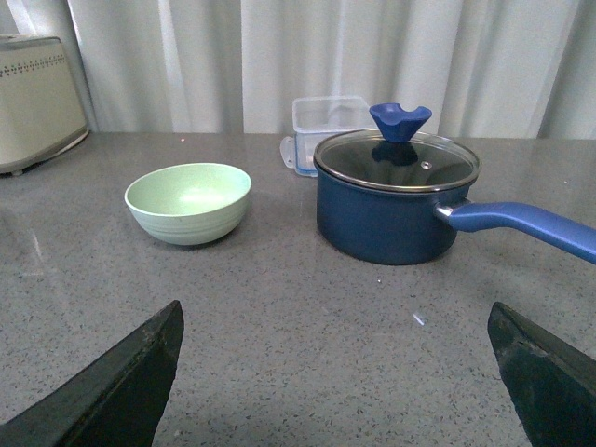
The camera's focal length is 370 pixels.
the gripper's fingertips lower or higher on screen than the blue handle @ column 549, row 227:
lower
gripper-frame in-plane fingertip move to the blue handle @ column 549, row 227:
16.6 centimeters to the right; 5.8 centimeters down
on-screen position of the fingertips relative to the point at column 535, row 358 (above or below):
above
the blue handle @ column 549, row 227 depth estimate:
25.5 centimeters
